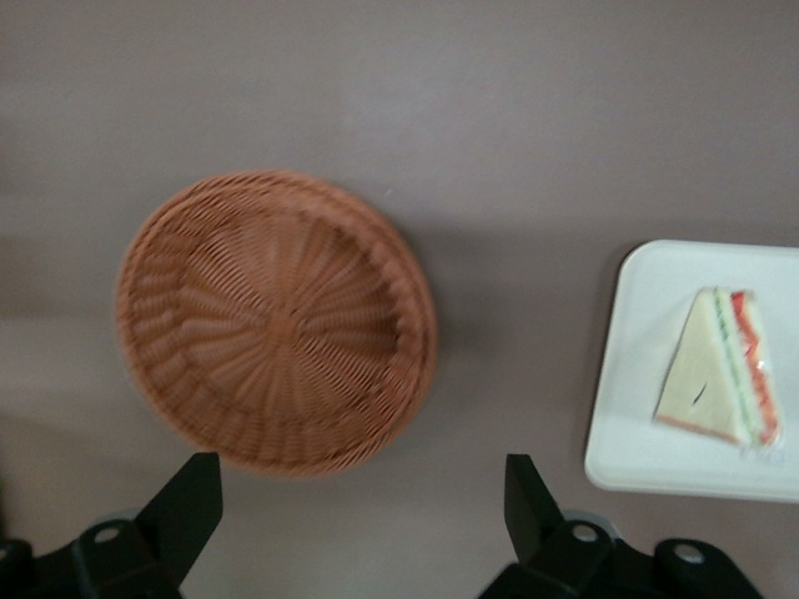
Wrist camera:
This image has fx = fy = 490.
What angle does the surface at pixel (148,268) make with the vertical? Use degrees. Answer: 29 degrees
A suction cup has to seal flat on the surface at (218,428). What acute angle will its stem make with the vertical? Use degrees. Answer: 54 degrees
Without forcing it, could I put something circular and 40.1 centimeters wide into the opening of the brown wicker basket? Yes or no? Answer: No
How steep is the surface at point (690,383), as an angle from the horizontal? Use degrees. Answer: 2 degrees
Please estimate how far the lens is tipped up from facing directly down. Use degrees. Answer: 16 degrees
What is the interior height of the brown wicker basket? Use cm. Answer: 4.7 centimeters
